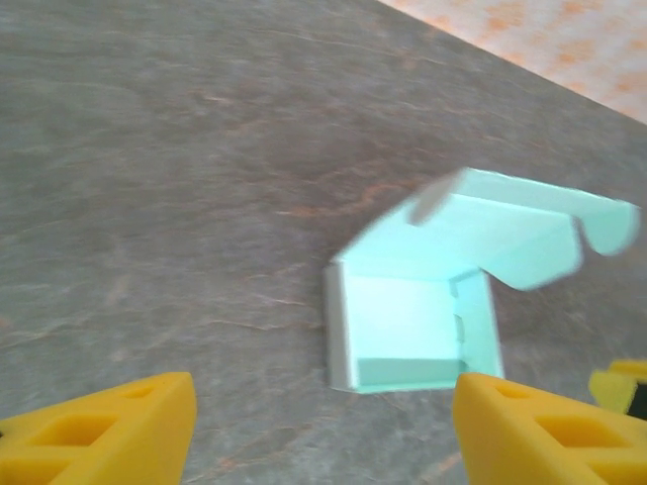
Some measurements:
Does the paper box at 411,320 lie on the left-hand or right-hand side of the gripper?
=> Should be right.
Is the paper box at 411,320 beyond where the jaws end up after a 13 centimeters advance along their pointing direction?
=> Yes.
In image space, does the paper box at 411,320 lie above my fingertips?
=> Yes.
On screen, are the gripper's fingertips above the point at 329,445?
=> Yes.
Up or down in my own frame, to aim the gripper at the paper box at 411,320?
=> Move down.
